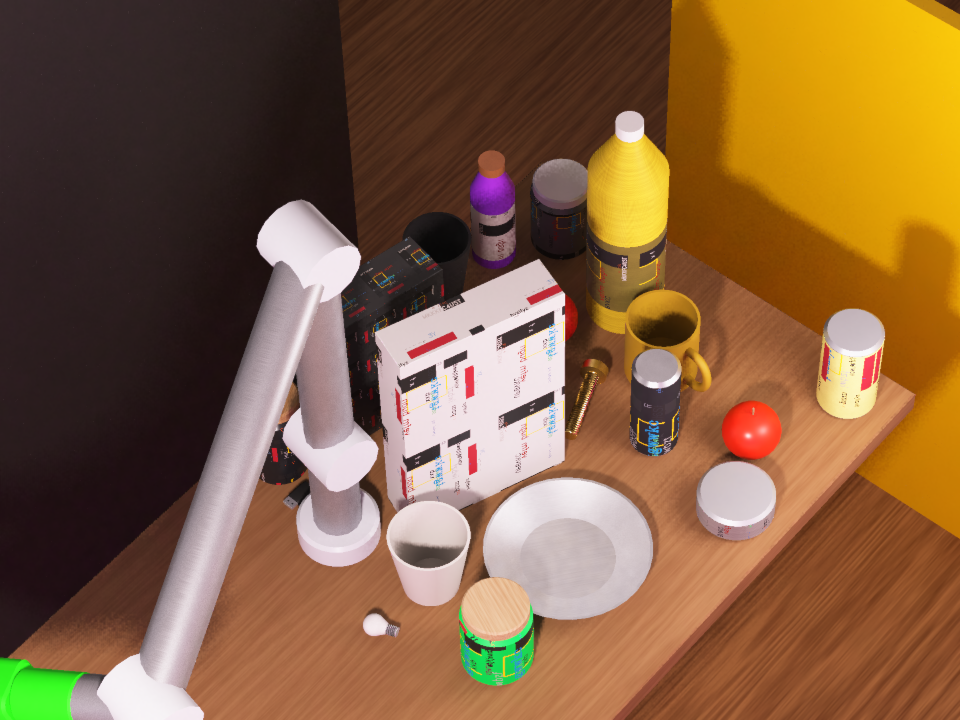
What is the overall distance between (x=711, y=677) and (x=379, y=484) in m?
0.76

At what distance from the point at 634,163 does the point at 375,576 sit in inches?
20.40

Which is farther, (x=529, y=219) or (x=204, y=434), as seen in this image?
(x=204, y=434)

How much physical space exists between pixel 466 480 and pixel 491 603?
0.20m

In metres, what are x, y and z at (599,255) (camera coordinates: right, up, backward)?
(0.131, 0.115, -3.347)

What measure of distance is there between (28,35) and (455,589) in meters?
0.74

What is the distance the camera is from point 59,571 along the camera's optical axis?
3.89 m

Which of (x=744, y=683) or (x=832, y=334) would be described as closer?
(x=832, y=334)

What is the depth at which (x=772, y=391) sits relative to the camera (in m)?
3.39

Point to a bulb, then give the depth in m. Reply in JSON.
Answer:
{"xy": [379, 626], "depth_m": 3.190}

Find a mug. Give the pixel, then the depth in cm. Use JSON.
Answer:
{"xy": [668, 332], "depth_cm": 342.1}

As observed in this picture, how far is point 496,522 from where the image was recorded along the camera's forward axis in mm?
3263

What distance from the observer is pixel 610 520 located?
10.751 feet

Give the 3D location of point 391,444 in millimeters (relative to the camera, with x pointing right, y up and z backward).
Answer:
(-93, -89, -3201)

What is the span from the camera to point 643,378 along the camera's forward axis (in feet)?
10.61

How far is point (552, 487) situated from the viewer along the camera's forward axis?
329.1 centimetres

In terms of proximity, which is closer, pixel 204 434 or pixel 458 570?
pixel 458 570

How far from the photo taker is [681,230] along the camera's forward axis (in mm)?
3990

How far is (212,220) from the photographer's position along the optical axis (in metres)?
3.73
